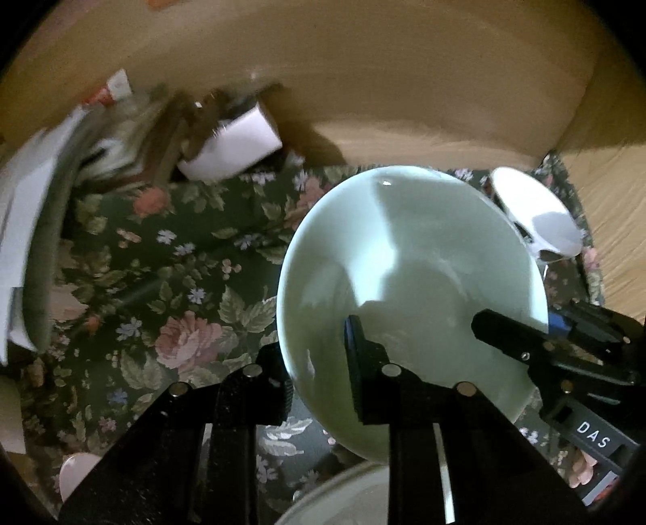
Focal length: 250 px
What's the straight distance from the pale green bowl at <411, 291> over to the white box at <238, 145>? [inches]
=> 5.8 in
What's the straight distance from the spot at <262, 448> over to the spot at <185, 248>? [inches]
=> 5.8 in
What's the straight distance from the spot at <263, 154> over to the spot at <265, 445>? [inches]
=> 7.9 in
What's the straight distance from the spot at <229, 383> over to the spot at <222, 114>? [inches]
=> 6.1 in
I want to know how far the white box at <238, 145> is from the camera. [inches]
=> 5.7 in
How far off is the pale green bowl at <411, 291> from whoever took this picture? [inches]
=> 5.8 in
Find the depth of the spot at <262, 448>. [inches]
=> 5.1 in
